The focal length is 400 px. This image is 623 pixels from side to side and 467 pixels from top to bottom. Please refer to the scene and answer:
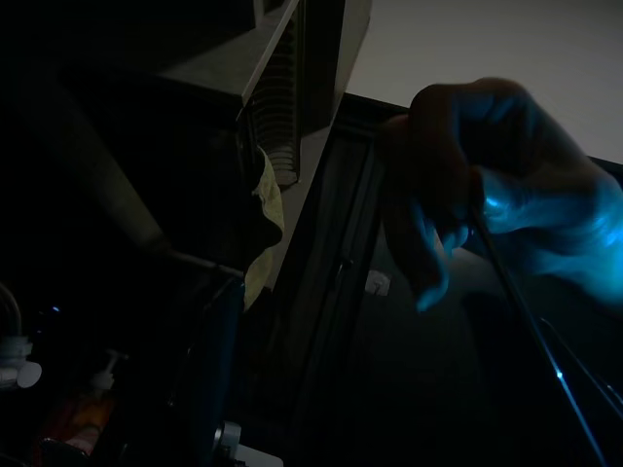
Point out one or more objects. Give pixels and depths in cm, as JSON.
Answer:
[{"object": "thin rod", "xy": [531, 322], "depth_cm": 8.0}]

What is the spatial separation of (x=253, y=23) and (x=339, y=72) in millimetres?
469

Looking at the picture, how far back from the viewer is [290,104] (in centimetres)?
63.6

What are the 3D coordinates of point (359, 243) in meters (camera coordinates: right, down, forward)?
(0.088, 0.024, 0.830)

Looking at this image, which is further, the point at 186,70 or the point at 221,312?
the point at 186,70

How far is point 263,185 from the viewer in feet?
1.388

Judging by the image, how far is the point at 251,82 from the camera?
1.072ft

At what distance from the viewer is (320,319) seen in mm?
769

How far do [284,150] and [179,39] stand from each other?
0.422 m

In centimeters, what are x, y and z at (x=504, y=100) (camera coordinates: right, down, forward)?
(7.5, -5.3, 16.0)

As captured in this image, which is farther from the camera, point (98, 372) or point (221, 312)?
point (98, 372)

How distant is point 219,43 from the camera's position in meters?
0.337

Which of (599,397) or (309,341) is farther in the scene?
(309,341)

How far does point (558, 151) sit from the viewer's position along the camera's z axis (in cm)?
15.8

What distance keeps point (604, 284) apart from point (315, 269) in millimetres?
624

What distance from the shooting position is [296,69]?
1.873 feet

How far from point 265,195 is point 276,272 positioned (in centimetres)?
32.8

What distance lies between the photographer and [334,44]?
2.259 ft
